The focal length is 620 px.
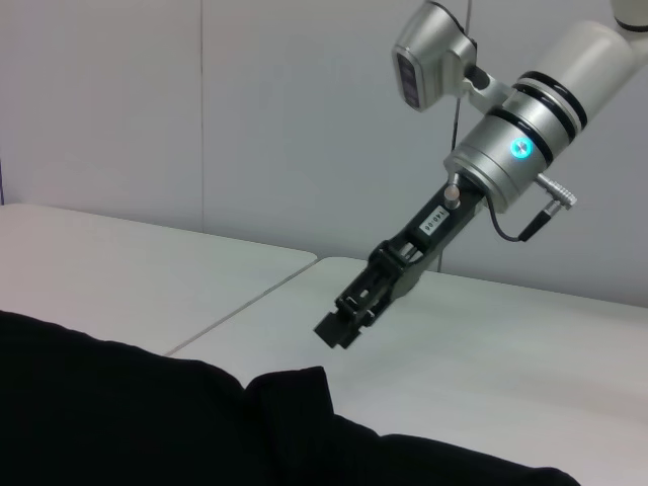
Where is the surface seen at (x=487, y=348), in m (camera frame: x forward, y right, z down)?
(0.619, 0.170, 0.102)

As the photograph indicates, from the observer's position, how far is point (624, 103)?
745 mm

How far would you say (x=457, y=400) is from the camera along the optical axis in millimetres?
517

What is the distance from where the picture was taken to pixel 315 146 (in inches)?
35.31

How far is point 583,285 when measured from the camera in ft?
2.654

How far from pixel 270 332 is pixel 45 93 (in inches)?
25.95

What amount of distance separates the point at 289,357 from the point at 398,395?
4.40 inches

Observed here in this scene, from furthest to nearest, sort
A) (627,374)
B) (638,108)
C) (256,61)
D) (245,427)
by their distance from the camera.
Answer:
1. (256,61)
2. (638,108)
3. (627,374)
4. (245,427)

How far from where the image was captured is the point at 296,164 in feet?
3.002

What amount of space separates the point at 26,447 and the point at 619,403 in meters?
0.462

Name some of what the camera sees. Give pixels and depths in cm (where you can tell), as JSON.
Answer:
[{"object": "pale wall", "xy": [253, 122], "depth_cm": 92.0}, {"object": "shirt", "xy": [288, 390]}]

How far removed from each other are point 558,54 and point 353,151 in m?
0.453

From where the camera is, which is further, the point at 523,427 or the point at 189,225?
the point at 189,225

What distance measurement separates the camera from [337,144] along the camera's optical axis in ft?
2.901

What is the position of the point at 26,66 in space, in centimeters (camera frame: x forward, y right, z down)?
(102.2, -47.7, -29.7)

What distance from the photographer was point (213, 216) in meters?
0.987

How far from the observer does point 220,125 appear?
3.085ft

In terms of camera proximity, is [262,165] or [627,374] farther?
[262,165]
